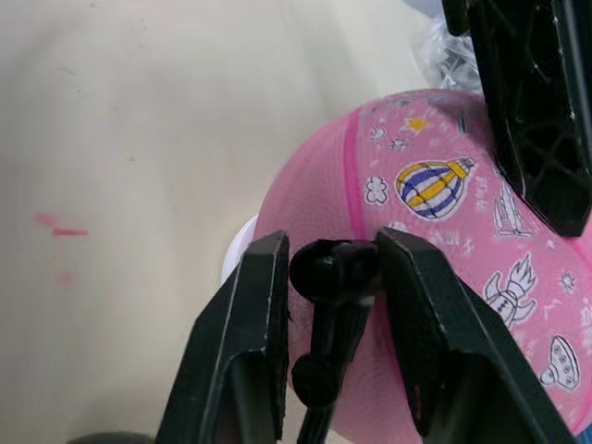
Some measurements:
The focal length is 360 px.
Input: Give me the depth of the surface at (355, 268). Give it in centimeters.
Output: approximately 8.8 cm
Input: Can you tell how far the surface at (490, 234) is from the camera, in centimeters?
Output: approximately 10.3 cm
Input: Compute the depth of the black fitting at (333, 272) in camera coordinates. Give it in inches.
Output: approximately 3.4 in
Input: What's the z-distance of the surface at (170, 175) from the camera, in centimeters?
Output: approximately 24.2 cm
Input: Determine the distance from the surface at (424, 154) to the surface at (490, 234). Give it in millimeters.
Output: approximately 31 mm
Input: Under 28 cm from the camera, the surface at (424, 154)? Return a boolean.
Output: true
